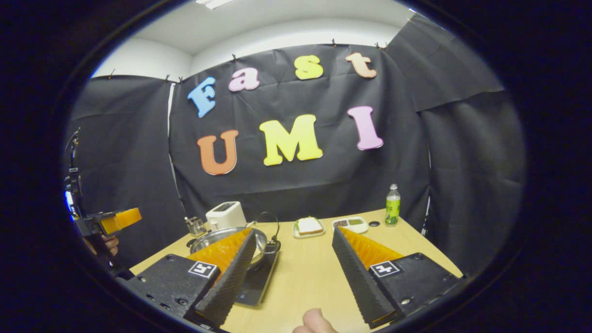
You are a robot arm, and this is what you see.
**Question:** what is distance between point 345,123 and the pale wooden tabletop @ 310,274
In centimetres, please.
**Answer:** Best guess: 89.4 cm.

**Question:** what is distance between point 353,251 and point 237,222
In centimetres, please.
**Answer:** Best guess: 77.6 cm.

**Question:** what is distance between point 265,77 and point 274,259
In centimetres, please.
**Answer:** Best guess: 120.9 cm.

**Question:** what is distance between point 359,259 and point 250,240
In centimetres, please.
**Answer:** Best guess: 9.4 cm.

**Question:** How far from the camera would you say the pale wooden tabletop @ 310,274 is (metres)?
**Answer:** Roughly 0.381 m from the viewpoint.

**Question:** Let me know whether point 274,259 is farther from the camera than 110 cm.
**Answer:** no

